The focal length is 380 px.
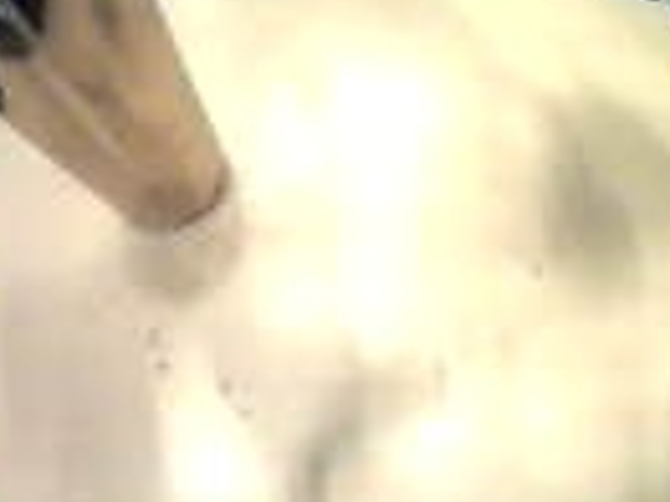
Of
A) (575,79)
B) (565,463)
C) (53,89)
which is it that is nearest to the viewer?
(53,89)

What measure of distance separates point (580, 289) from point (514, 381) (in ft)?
0.36

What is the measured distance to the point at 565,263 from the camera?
0.32m

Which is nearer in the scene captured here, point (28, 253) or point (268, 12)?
point (28, 253)

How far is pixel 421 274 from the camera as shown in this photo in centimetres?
31.1

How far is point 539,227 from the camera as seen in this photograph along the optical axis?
1.076 feet

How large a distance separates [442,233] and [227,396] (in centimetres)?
22.2

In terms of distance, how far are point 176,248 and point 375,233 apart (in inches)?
6.56

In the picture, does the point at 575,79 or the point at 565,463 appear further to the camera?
the point at 575,79

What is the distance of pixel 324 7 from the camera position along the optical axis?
0.41m

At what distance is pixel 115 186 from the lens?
0.24 meters

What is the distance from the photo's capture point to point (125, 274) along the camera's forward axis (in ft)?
1.01

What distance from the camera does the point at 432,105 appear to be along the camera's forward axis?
36.7 centimetres

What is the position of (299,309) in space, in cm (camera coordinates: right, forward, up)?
(-2.8, 29.9, -4.5)

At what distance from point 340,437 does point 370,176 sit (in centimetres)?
22.0

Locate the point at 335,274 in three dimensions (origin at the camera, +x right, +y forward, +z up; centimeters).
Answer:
(0.0, 30.9, -1.8)

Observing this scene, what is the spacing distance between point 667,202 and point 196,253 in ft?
1.60

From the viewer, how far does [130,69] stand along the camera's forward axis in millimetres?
175

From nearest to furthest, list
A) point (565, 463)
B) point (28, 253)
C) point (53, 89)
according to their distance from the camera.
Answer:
point (53, 89), point (565, 463), point (28, 253)

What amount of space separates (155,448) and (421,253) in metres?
0.27

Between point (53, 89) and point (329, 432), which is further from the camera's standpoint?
point (329, 432)

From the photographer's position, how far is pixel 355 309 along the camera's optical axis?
0.984ft

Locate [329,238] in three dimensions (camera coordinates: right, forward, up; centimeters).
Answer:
(-0.4, 31.9, 1.1)
